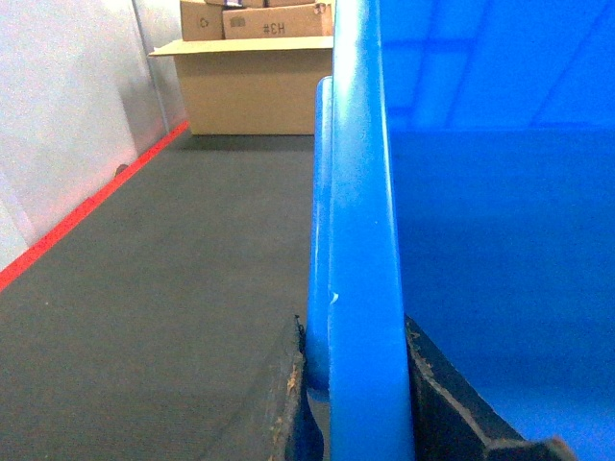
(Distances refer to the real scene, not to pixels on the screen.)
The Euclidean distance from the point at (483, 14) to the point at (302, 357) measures 21.6 cm.
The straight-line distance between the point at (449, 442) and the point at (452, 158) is 24.8 cm.
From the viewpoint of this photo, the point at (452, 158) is 28.5 cm away.
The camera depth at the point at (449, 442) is 7.0 cm.
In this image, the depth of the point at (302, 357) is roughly 8.1 cm.
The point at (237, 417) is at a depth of 6.9 cm.
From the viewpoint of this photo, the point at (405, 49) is 22.9 cm away.
